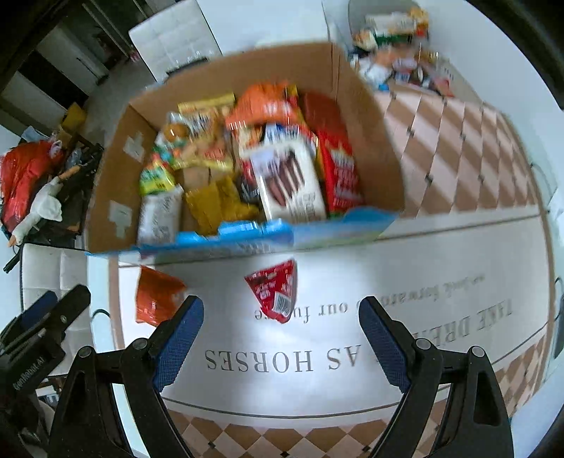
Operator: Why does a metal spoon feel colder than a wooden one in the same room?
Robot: Metal conducts heat away from your hand faster than wood does.
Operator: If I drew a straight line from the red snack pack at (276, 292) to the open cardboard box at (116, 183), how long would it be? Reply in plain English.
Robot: distance from the red snack pack at (276, 292) to the open cardboard box at (116, 183) is roughly 0.272 m
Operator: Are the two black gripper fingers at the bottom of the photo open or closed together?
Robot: They are open, with a wide gap between them.
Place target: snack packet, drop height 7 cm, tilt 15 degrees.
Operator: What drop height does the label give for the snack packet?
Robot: The label gives a drop height of 7 cm.
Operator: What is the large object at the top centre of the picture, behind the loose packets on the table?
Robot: A cardboard box of packets
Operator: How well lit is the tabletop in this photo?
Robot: The tabletop is brightly and clearly lit.
